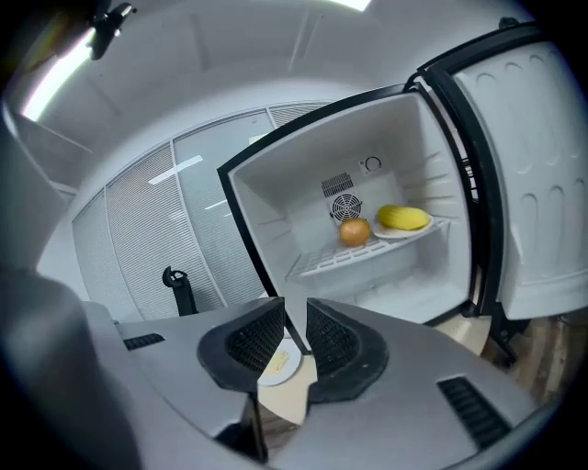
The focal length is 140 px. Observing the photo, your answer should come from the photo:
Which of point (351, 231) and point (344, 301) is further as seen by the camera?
point (344, 301)

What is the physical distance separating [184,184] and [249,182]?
4.267ft

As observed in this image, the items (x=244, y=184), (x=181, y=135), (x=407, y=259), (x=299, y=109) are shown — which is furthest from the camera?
(x=299, y=109)

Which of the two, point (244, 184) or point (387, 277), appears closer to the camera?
point (244, 184)

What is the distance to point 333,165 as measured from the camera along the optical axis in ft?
1.176

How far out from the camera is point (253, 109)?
47.19 inches

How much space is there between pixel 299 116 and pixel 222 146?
0.913 m

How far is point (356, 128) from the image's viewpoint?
208 millimetres

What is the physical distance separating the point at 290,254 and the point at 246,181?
7.85 inches

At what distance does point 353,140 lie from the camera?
10.12 inches

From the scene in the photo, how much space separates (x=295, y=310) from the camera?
0.864 feet

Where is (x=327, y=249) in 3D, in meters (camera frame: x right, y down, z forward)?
(0.090, 0.046, 0.379)

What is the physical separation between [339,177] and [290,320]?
37.8 centimetres

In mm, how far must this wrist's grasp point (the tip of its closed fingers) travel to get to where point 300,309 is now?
209

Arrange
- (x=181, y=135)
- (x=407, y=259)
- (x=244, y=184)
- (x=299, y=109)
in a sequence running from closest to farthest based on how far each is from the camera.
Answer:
(x=244, y=184) → (x=407, y=259) → (x=181, y=135) → (x=299, y=109)

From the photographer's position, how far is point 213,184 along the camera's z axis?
1.127m

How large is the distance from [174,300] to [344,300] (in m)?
1.529

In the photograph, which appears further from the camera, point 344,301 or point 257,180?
point 344,301

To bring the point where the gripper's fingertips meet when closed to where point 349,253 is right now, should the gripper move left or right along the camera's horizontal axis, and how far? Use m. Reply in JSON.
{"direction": "right", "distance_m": 0.117}

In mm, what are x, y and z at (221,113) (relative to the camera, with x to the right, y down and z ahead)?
(-801, -1305, 1133)

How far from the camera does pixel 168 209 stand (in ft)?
3.384

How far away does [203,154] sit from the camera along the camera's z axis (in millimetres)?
1111

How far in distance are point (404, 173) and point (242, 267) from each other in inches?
48.86

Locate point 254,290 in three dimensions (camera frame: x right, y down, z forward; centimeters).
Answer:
(-36.5, 52.8, 118.2)

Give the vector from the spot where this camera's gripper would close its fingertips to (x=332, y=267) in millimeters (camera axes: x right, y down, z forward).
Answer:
(76, 12, 143)

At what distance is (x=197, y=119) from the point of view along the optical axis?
1.075 meters

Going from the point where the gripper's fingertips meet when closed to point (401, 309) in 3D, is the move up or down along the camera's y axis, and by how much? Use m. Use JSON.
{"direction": "down", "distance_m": 0.120}
